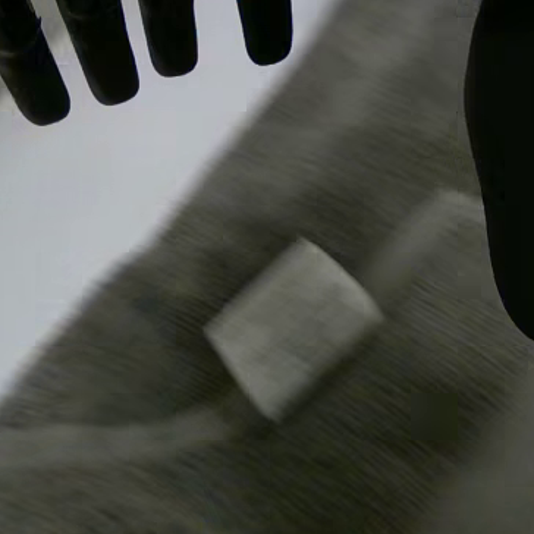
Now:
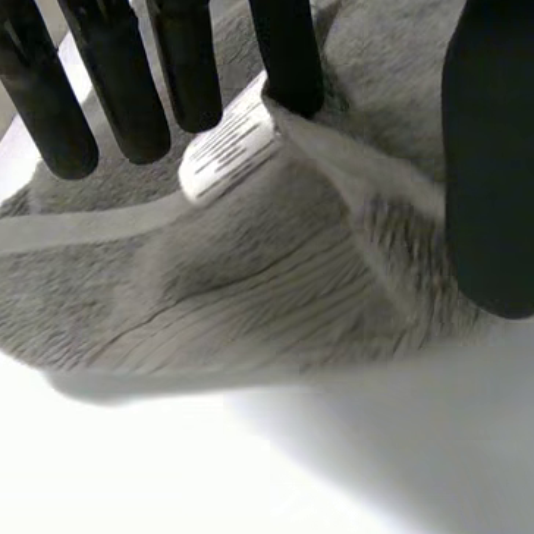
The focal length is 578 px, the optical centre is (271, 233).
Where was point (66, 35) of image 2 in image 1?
out of view
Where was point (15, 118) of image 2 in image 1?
out of view
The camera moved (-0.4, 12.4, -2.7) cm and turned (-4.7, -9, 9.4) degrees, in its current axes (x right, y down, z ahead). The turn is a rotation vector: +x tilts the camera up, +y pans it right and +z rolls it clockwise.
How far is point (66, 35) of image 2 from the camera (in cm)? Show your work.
Same point in image 1: out of view, so can't triangulate
Estimated depth: about 69.5 cm
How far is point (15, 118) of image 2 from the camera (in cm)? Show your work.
Same point in image 1: out of view, so can't triangulate
Estimated depth: about 66.4 cm
